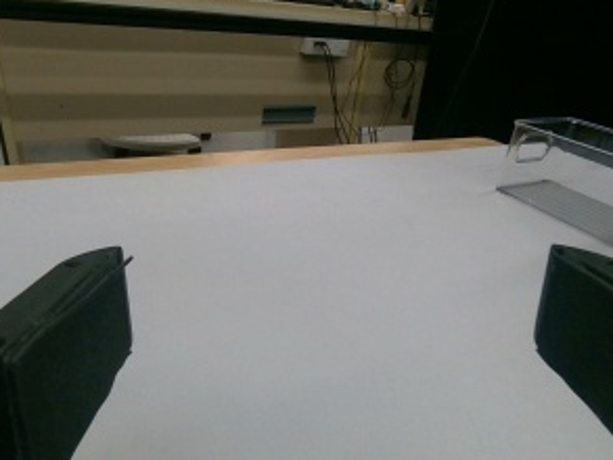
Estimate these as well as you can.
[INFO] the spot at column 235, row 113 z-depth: 155.3 centimeters
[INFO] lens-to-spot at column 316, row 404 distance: 20.6 centimeters
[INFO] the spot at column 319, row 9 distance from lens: 148.5 centimeters
